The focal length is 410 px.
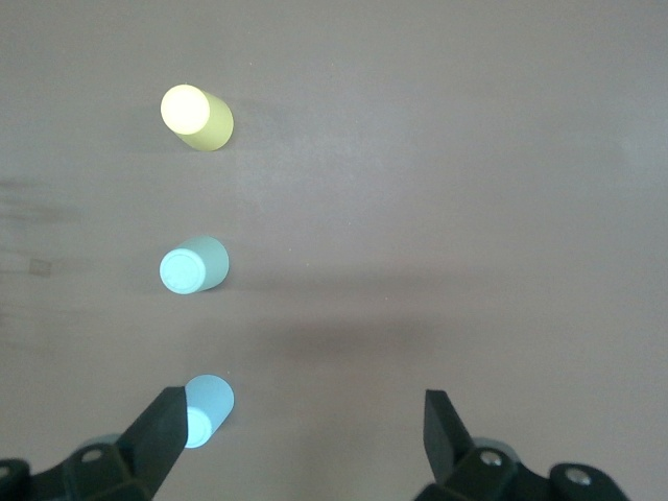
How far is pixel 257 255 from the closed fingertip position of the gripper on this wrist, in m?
0.421

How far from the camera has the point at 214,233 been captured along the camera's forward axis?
0.565 meters

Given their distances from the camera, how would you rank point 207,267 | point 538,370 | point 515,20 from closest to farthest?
1. point 207,267
2. point 515,20
3. point 538,370

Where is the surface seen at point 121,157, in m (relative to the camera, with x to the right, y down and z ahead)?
(-0.295, -0.130, 0.550)

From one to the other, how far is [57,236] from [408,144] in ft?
1.657

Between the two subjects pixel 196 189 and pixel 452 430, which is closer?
pixel 452 430

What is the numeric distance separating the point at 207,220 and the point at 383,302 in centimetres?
27.4

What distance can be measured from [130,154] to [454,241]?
18.29 inches

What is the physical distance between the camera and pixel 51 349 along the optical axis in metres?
0.579

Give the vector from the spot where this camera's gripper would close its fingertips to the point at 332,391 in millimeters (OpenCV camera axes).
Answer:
(5, 146, 430)

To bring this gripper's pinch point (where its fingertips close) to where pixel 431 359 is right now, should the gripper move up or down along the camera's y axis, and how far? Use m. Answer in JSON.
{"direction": "down", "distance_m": 0.098}

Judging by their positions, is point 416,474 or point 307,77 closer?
point 307,77

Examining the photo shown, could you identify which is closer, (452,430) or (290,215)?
(452,430)

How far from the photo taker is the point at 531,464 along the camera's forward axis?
0.613 m

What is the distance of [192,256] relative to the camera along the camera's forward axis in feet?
1.590

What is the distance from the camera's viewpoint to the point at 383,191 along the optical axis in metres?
0.562

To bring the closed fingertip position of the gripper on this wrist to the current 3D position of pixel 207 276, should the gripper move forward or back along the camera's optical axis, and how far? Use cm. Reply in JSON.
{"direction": "forward", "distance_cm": 33.5}

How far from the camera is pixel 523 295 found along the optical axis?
0.582 metres

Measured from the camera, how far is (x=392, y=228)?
568 millimetres

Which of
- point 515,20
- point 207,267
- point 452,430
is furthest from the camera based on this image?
point 515,20

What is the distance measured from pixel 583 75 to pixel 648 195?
0.636 feet

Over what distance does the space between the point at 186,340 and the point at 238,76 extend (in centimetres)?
37.6

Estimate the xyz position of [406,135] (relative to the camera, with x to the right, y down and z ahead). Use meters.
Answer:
(0.096, -0.160, 0.553)

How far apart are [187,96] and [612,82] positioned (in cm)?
56.0

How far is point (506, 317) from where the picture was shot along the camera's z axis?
58.6 cm

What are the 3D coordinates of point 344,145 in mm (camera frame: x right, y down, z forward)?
(11, -146, 553)

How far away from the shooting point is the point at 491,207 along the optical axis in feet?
1.859
